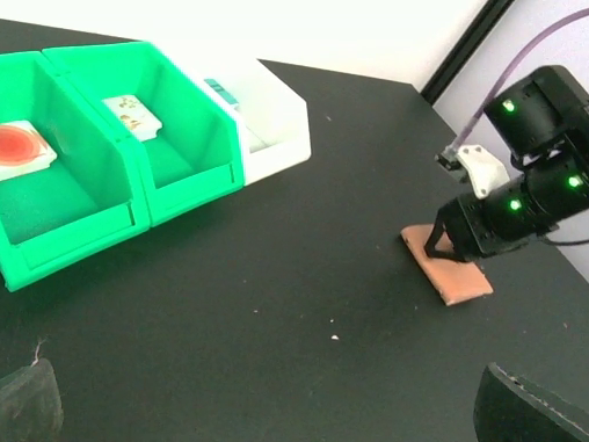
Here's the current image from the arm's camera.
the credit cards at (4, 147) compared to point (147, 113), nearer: The credit cards at (4, 147).
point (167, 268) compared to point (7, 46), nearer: Point (167, 268).
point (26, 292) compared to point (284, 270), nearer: Point (26, 292).
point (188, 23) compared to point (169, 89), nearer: Point (169, 89).
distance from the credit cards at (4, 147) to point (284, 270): 0.280 m.
